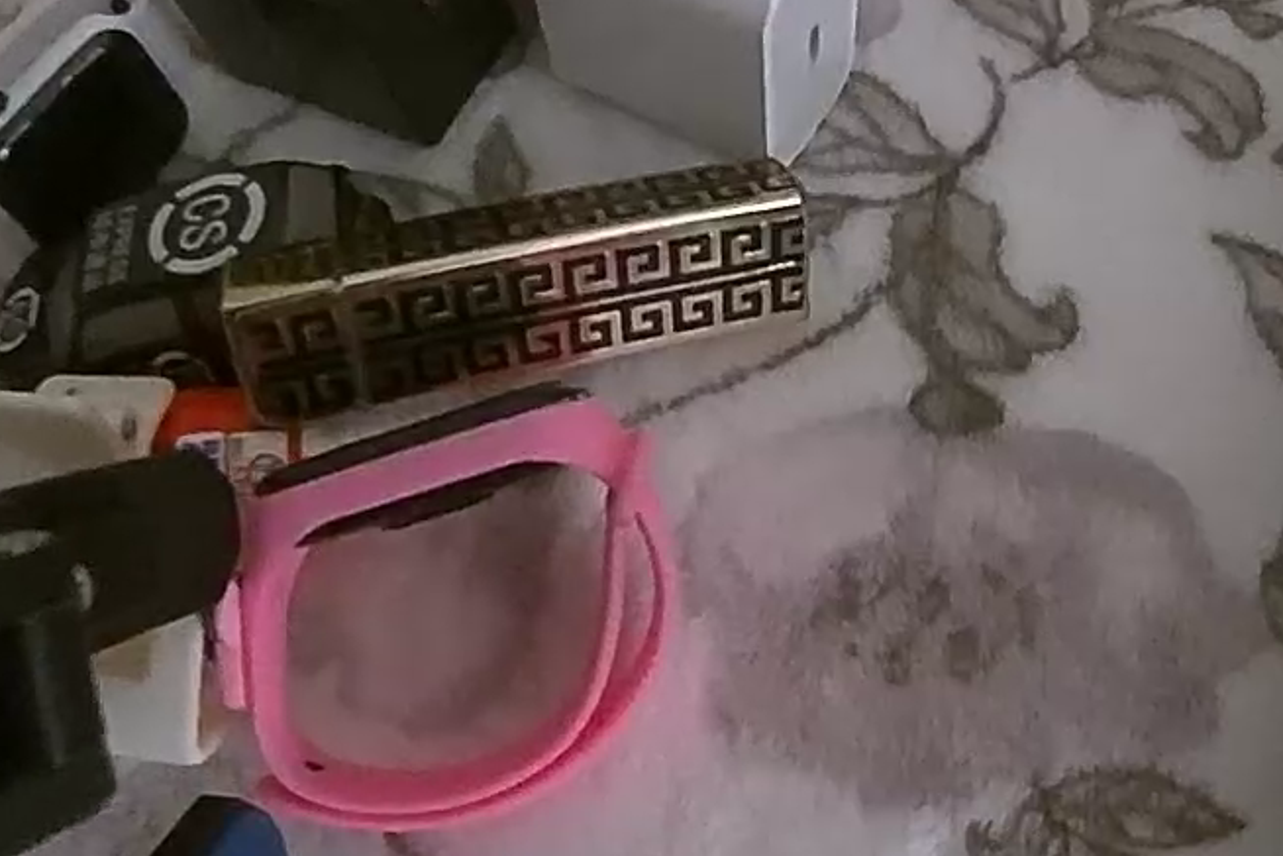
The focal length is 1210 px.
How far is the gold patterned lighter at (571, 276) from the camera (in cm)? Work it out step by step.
Actual size: about 7.9 cm
Edges: (230, 347), (806, 228)
Apparent size = sqrt((806 - 230)^2 + (347 - 228)^2) = 588 px
Depth = focal length * actual size / apparent size = 1210 * 7.9 / 588 = 16.3 cm
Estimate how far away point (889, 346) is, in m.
0.175
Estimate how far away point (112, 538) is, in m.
0.106
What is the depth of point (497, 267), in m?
0.152
